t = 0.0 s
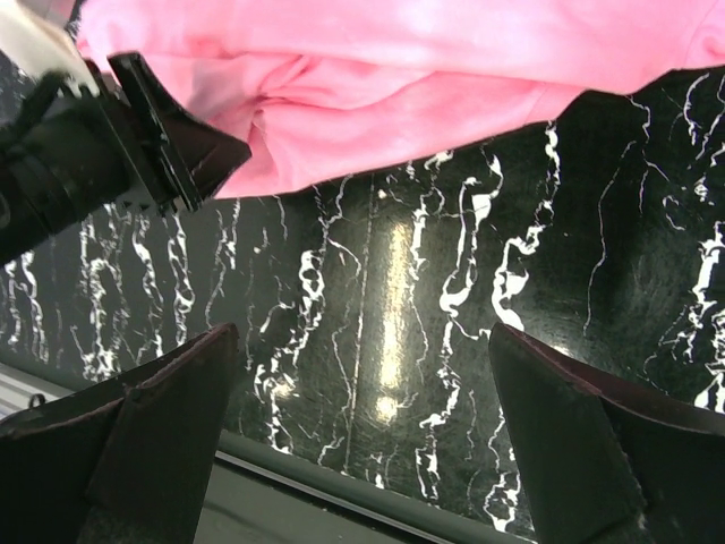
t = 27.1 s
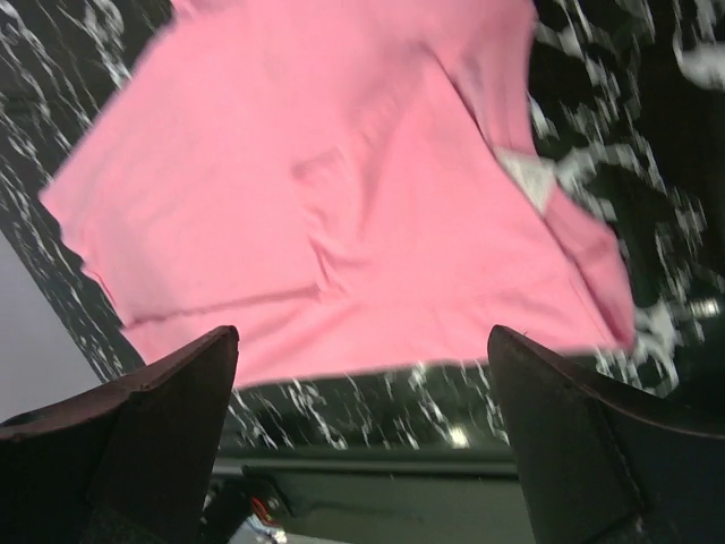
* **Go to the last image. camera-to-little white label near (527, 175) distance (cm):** 28.3
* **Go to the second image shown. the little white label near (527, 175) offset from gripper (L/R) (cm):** 10.5 to the right
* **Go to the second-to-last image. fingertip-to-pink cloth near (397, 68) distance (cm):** 23.6
